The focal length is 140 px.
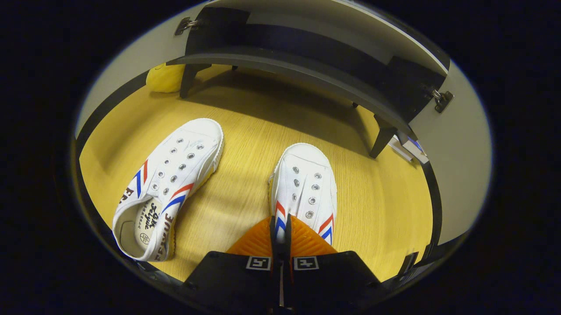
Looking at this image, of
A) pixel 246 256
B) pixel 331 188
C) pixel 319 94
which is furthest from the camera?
pixel 319 94

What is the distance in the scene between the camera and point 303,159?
170mm

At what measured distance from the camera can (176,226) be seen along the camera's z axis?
10.4 centimetres

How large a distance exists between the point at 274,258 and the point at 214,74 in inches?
18.18

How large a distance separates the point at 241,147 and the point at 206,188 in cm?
8.0

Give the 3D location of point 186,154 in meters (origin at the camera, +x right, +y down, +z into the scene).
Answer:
(-0.099, -0.008, 0.122)

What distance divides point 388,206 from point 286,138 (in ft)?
0.83

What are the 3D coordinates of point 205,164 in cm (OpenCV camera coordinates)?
(-7.7, 0.5, 12.9)

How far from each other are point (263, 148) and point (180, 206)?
0.14 m

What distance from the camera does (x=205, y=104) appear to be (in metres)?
0.22

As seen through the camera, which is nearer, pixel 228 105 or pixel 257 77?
pixel 228 105

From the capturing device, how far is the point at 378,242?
15.3cm

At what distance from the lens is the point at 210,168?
0.458ft

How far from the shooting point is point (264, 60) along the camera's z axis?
5.92 inches

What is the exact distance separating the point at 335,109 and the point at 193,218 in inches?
16.14

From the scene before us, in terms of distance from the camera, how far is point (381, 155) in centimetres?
29.1

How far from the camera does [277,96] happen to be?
29.4cm

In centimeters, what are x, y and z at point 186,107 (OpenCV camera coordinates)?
(-17.7, -11.3, 20.1)

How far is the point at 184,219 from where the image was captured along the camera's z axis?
112 mm

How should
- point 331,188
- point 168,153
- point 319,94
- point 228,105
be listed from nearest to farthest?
1. point 168,153
2. point 331,188
3. point 228,105
4. point 319,94

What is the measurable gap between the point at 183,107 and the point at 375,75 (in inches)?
19.89

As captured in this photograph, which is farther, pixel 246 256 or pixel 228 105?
pixel 228 105

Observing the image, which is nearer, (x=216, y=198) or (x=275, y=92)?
(x=216, y=198)
